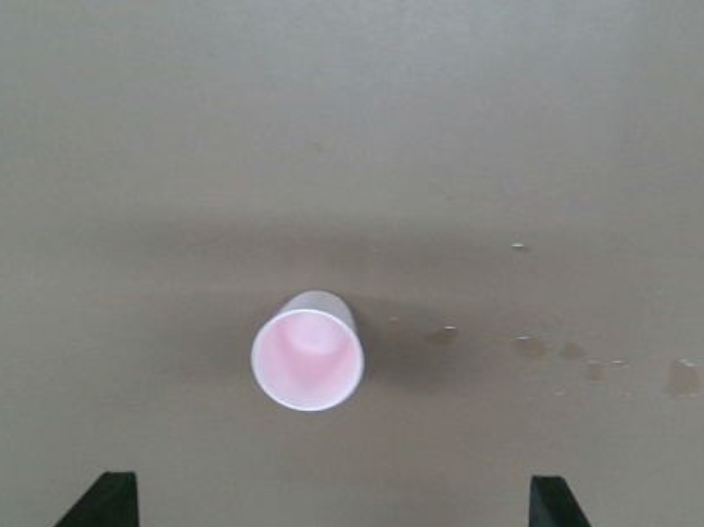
| the pink cup offset left or right of the fingertips | left 2 in |
| the pink cup along-axis offset from fingertips | 15 in |
